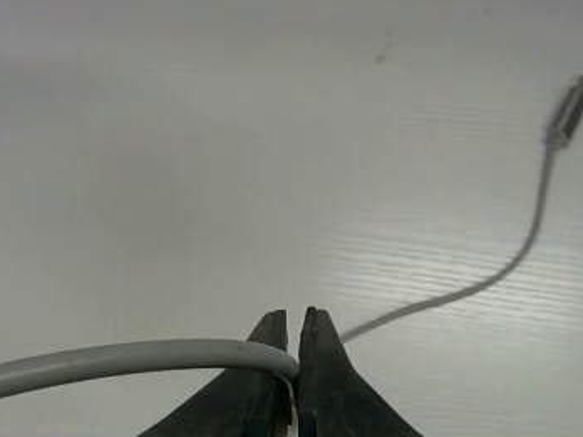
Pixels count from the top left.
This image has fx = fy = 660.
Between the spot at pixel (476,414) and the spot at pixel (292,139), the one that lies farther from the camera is the spot at pixel (292,139).
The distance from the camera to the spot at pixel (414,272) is 40.0 cm.
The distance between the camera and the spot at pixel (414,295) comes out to 39.6 cm.
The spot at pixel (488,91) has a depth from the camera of 43.3 cm.
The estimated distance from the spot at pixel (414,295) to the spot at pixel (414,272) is 1.4 cm.
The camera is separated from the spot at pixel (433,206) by 41.1 cm.
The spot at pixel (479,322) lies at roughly 38.7 cm from the camera.
